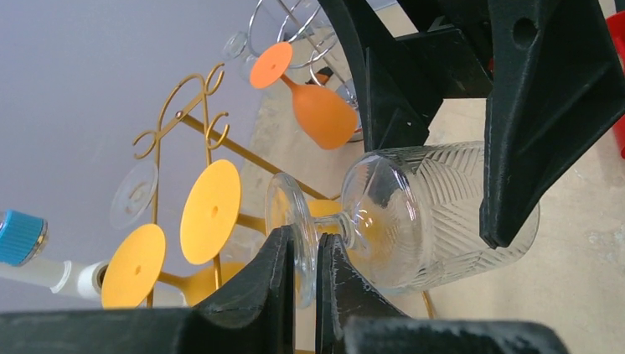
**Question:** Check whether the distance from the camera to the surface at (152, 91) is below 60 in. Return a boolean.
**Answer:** true

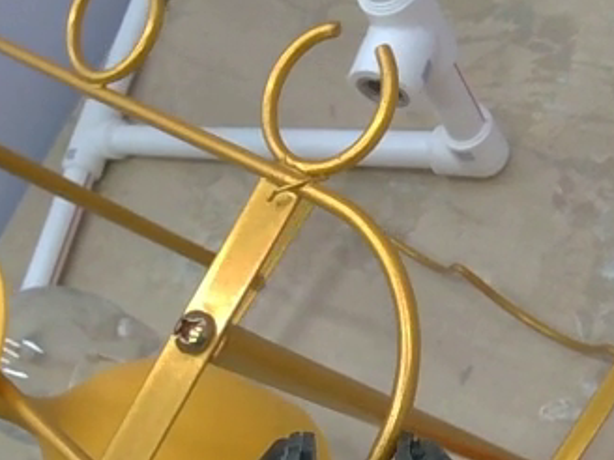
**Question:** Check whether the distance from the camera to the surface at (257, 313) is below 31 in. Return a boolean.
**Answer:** true

